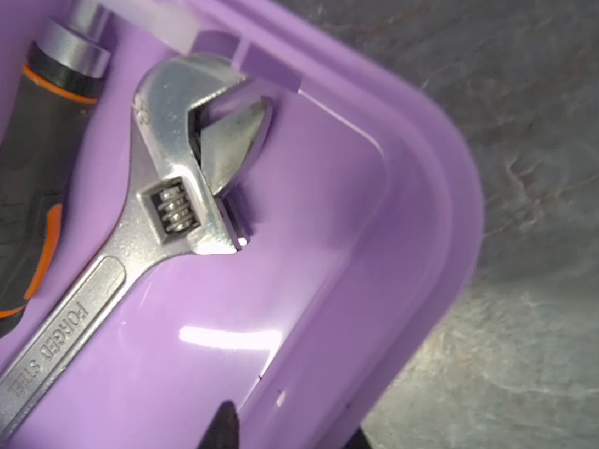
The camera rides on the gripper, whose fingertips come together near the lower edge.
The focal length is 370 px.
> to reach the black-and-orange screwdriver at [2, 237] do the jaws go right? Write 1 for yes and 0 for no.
0
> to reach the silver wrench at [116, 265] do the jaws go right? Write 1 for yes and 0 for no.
0
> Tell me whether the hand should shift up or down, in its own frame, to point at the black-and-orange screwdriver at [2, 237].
Move the gripper up.
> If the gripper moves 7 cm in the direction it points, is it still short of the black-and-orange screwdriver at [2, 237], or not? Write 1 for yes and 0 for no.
0
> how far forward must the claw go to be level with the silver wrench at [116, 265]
The silver wrench at [116, 265]: 2.2 in.
